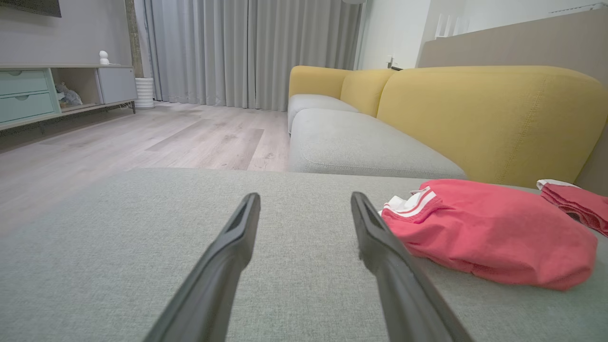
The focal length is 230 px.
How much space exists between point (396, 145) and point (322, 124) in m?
0.360

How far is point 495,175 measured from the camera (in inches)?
28.19

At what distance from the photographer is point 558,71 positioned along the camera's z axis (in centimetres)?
60.9

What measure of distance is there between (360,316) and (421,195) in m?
0.171

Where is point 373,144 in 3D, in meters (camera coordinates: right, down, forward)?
(0.240, -0.126, 0.800)

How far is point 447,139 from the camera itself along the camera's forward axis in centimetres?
92.0

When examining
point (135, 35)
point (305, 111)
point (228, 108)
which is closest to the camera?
point (305, 111)

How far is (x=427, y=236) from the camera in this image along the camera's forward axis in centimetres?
23.9

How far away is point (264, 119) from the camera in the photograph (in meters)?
2.876

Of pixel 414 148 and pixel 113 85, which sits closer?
pixel 414 148

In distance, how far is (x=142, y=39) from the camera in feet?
9.930

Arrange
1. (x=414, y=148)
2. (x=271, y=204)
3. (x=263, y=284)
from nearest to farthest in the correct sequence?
(x=263, y=284) → (x=271, y=204) → (x=414, y=148)

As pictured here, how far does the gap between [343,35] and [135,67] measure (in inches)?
107.88

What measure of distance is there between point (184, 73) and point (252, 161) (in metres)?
2.688

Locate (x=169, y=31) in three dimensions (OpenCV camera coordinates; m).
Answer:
(-1.851, -2.067, 3.117)

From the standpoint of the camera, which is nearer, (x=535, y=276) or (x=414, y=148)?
(x=535, y=276)

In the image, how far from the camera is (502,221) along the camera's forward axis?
0.807 feet

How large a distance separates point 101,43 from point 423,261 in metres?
3.450

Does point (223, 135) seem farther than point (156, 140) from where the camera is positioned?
Yes

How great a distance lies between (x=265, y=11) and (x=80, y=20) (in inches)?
81.47

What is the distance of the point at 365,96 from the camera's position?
1908 mm

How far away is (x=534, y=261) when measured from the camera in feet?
0.760

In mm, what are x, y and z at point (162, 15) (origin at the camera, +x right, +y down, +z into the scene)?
(-1918, -2246, 3034)
